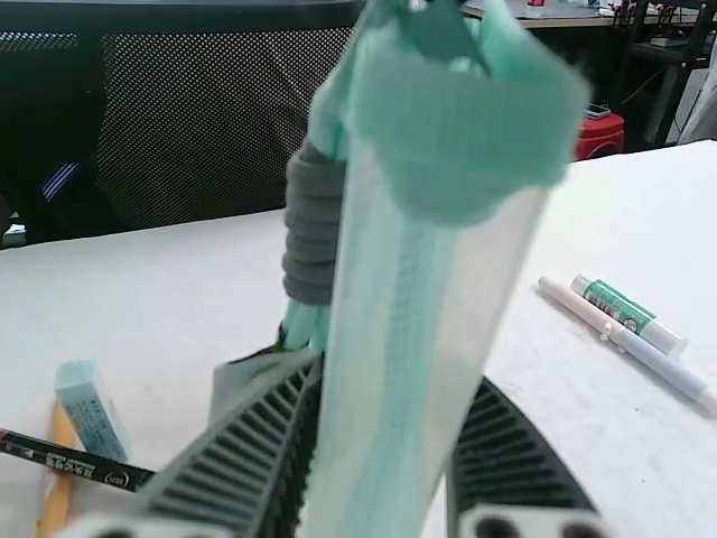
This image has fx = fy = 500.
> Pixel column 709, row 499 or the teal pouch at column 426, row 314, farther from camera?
Pixel column 709, row 499.
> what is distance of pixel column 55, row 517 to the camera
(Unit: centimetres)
23 cm.
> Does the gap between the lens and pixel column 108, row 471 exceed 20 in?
No.
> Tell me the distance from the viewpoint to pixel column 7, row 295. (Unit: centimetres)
38 cm.
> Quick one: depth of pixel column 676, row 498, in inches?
9 in.
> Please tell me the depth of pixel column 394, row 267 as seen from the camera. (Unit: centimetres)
9 cm.
